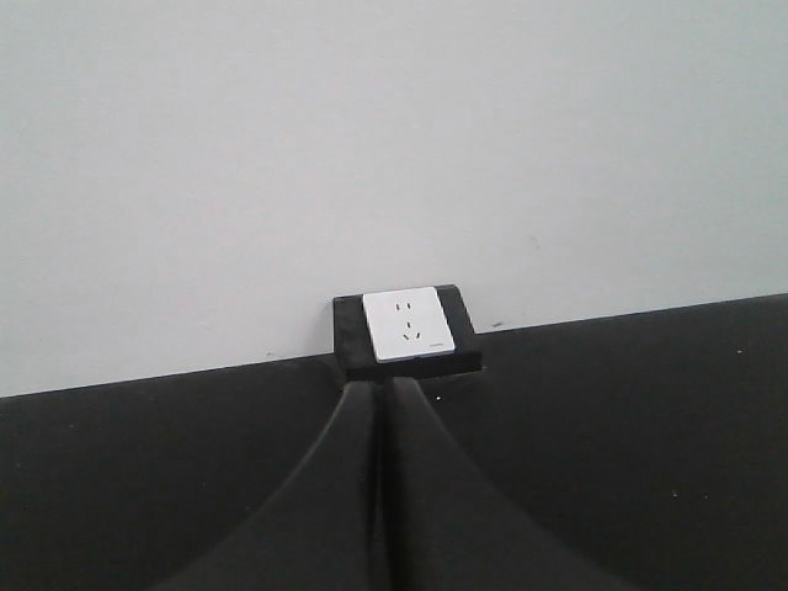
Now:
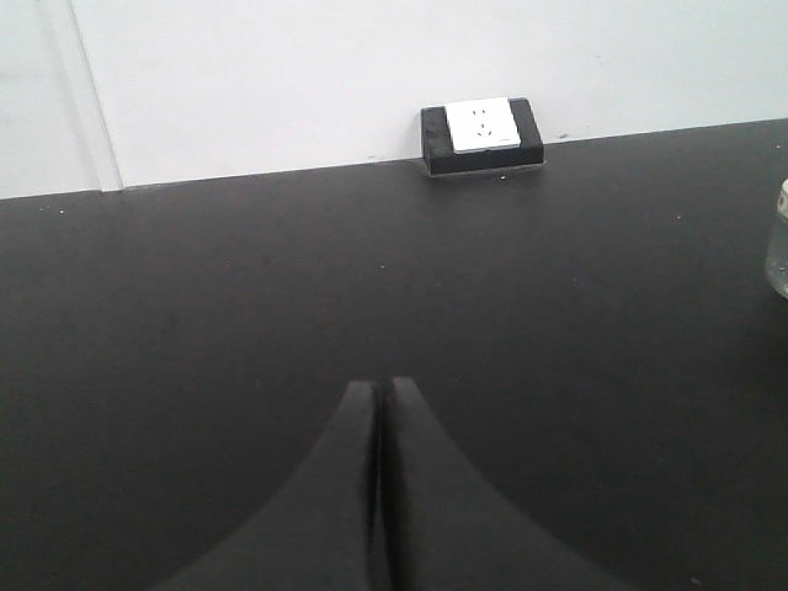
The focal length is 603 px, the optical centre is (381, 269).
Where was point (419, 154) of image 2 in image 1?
[330, 349]
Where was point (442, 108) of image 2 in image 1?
[359, 300]
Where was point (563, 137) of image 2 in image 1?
[497, 325]
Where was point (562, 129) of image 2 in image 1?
[496, 317]
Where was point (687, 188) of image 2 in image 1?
[665, 429]
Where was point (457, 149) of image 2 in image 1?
[380, 357]
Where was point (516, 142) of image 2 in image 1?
[450, 347]
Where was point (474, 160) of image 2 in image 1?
[400, 368]
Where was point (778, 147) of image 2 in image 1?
[739, 351]
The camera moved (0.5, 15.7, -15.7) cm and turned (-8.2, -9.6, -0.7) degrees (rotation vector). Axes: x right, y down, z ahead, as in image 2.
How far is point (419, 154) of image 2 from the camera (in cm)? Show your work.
In image 1: (330, 349)
Lens distortion: small
Without the rotation = (330, 349) rotated by (8.2, 9.6, 0.7) degrees = (431, 262)
Shift in y = 262 − 154 = 108 px
Pixels from centre = 262 − 269 = -7 px
Depth = (focal length × move down − pixels from centre × move ahead) / shift = (603 × 15.7 − (-7) × (-15.7)) / 108 = (9467.1 − 109.9) / 108 = 9357.2 / 108 = 86.6 cm
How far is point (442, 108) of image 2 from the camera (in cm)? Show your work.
In image 1: (359, 300)
Lens distortion: small
Without the rotation = (359, 300) rotated by (8.2, 9.6, 0.7) degrees = (461, 214)
Shift in y = 214 − 108 = 106 px
Pixels from centre = 214 − 269 = -55 px
Depth = (focal length × move down − pixels from centre × move ahead) / shift = (603 × 15.7 − (-55) × (-15.7)) / 106 = (9467.1 − 863.5) / 106 = 8603.6 / 106 = 81.2 cm
